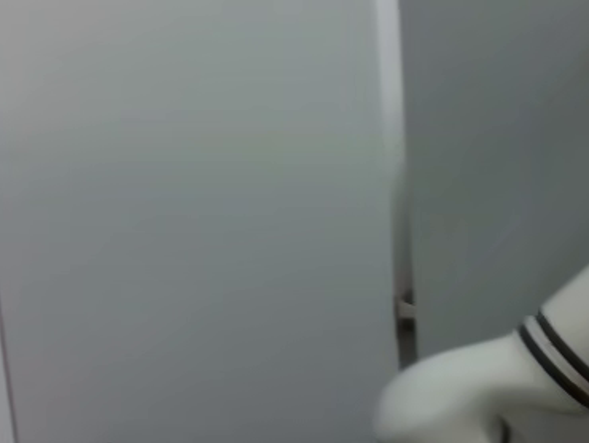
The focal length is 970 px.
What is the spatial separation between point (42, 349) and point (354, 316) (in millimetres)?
313

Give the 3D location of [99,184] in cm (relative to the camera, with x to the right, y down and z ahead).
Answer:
(-18.5, -3.6, 91.1)

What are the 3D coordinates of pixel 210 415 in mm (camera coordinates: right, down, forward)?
(-82, 190, 956)

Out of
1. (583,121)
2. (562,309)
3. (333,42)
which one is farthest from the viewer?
(583,121)

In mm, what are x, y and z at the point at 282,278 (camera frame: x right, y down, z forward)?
(-11, 53, 916)

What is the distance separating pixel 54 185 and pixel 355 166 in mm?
287

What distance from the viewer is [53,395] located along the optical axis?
97.2 centimetres

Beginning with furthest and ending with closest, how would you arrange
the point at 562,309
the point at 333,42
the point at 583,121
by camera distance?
the point at 583,121
the point at 333,42
the point at 562,309

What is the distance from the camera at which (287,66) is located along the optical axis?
0.871 m

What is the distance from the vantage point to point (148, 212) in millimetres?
914

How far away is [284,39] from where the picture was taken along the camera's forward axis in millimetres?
866

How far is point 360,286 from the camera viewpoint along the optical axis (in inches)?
35.87

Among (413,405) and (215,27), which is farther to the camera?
(215,27)

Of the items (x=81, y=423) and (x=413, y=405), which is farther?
(x=81, y=423)

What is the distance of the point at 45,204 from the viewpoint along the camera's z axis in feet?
3.024

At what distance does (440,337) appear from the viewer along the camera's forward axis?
1569 mm

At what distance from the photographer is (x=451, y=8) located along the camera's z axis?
1.438 meters

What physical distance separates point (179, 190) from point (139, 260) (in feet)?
0.266

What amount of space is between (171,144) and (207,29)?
0.111 metres

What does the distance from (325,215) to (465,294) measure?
2.236ft

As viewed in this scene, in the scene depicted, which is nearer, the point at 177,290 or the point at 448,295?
the point at 177,290

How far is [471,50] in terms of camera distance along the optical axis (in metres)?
1.437

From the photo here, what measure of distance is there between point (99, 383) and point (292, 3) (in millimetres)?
417
